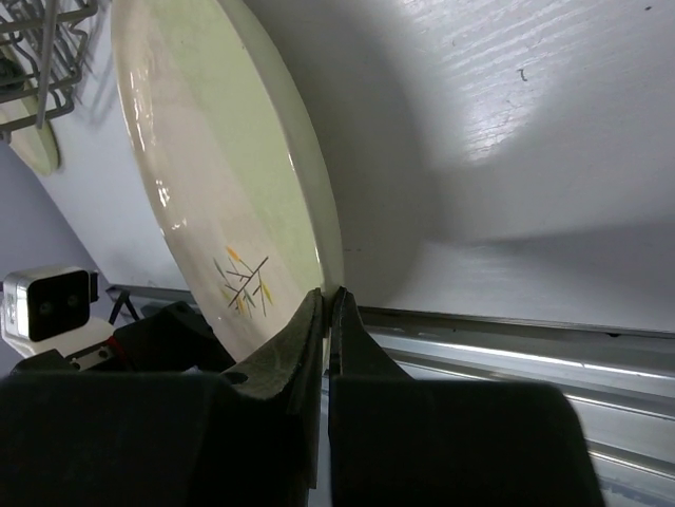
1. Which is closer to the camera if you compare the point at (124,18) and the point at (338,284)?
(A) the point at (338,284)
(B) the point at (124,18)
A
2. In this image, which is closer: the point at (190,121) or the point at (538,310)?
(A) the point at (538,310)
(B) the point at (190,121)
A
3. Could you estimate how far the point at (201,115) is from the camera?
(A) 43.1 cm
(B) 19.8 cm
B
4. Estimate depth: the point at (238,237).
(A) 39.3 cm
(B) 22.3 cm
B
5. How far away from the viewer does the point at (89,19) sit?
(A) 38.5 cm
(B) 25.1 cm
B
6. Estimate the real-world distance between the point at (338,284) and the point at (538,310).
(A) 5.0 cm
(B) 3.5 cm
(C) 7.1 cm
C
